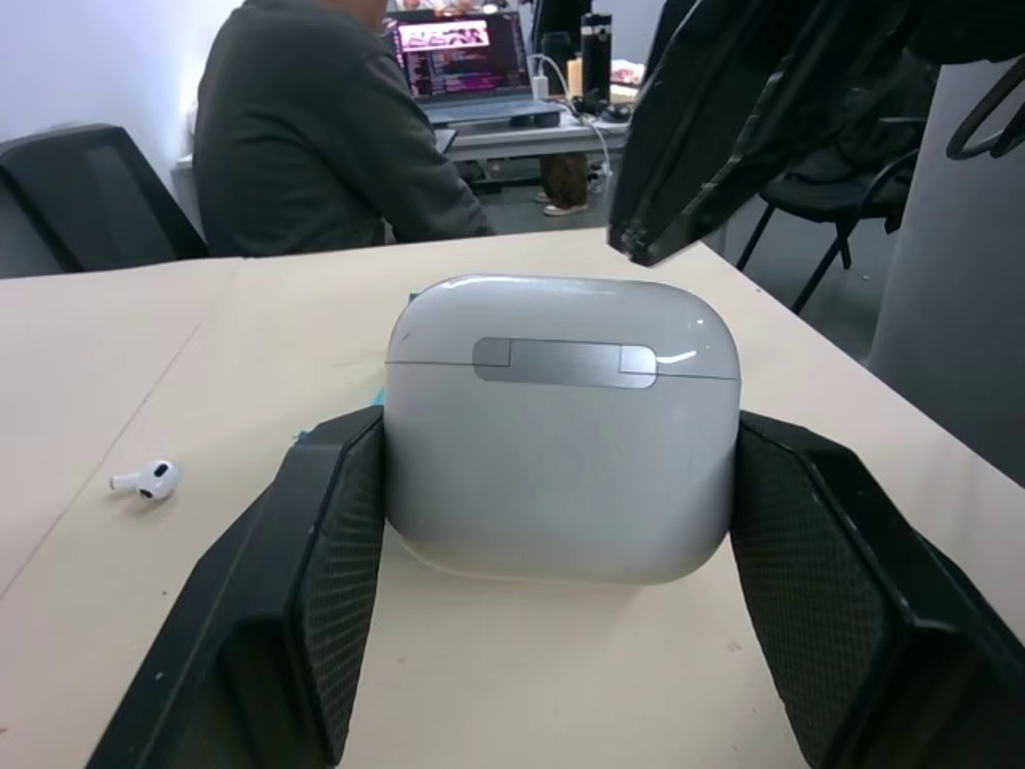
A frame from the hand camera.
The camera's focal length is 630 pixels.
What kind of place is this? It looks like an office or workroom with tables, chairs and a laptop.
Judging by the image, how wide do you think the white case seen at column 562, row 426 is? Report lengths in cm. approximately 5.0cm
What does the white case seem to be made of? Glossy plastic
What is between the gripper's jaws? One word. Case
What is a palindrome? A palindrome is a word or phrase that reads the same forwards and backwards.
